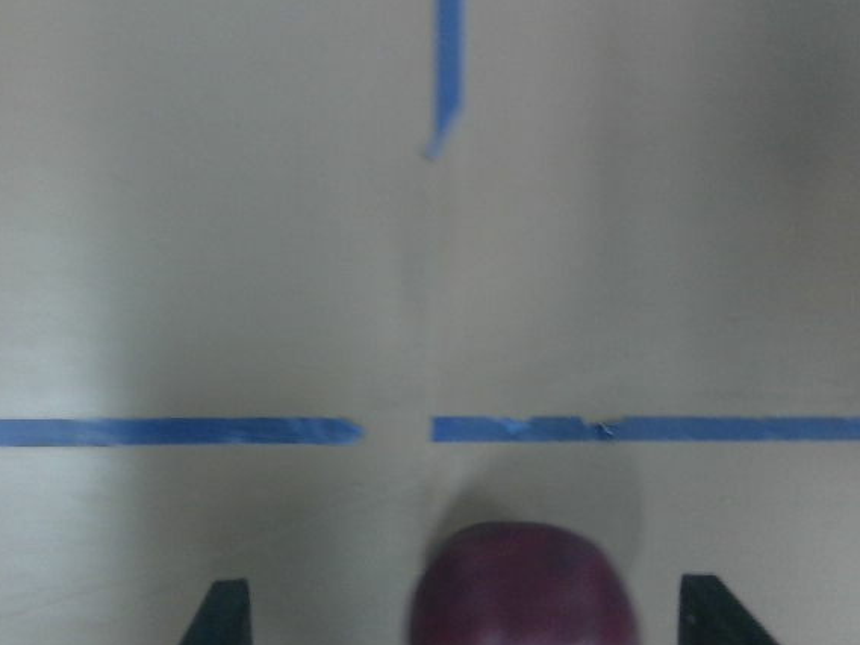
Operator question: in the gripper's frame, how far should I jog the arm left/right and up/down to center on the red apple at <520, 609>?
The gripper should go 2.1 cm right and 2.8 cm down.
